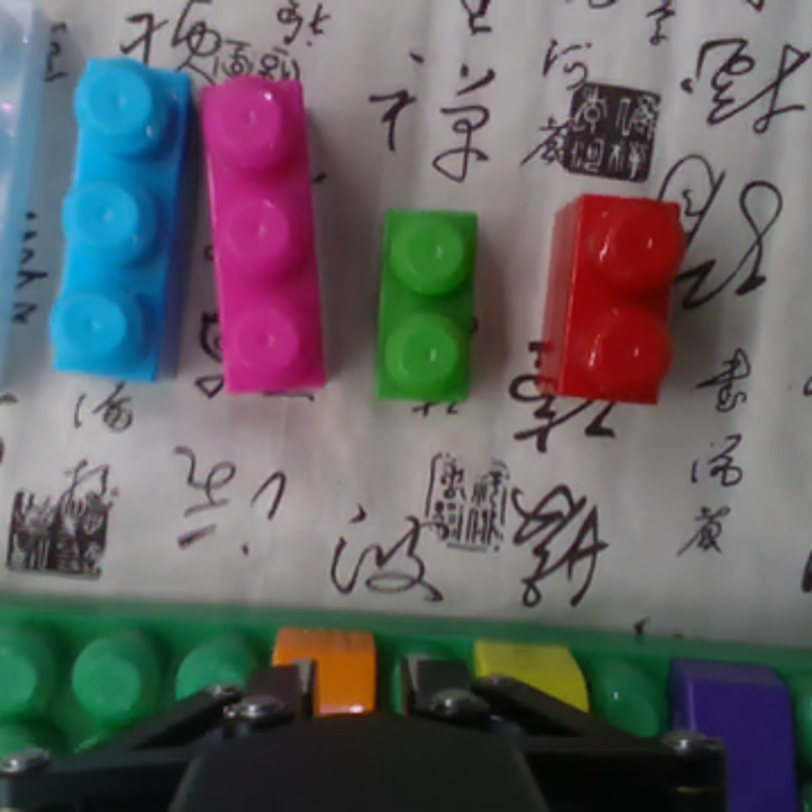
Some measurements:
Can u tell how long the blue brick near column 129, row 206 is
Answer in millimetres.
91 mm
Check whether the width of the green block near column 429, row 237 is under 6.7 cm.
yes
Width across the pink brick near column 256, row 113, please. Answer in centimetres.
2.9 cm
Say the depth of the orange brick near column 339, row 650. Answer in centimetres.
31.4 cm
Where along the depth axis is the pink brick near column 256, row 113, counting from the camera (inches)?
11.3 in
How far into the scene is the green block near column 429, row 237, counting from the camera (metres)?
0.311 m
